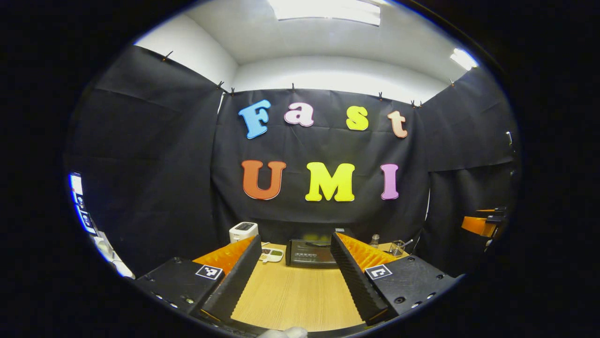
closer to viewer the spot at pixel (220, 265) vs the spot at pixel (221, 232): the spot at pixel (220, 265)
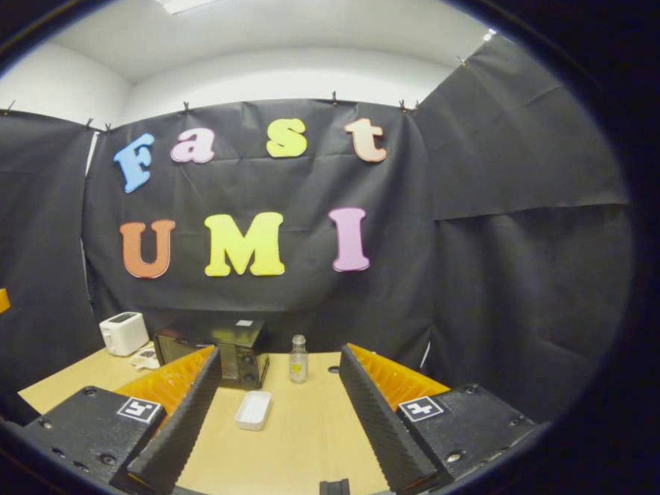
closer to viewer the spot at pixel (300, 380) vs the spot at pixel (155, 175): the spot at pixel (300, 380)
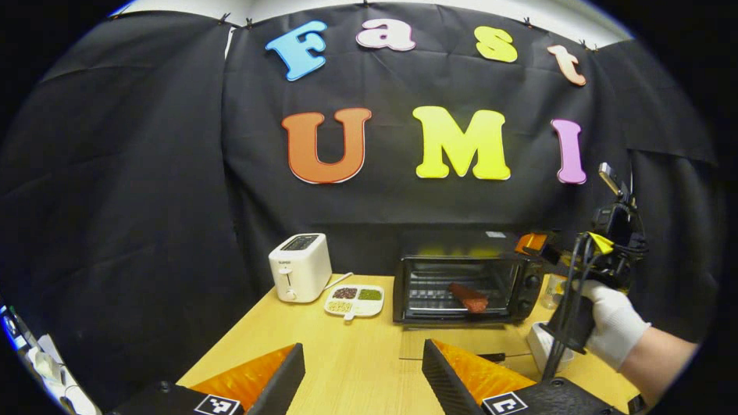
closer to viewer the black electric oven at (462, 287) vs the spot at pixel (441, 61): the black electric oven at (462, 287)
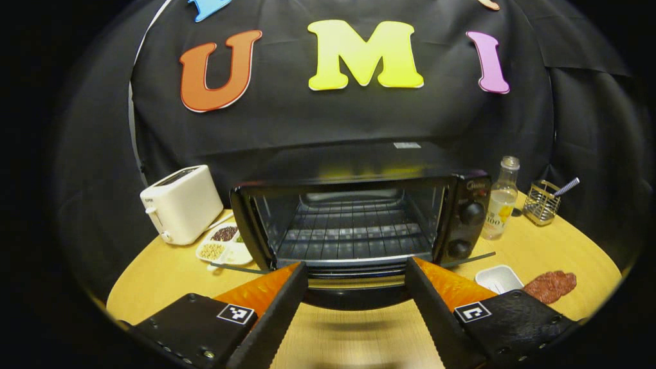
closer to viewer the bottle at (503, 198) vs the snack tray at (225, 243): the bottle
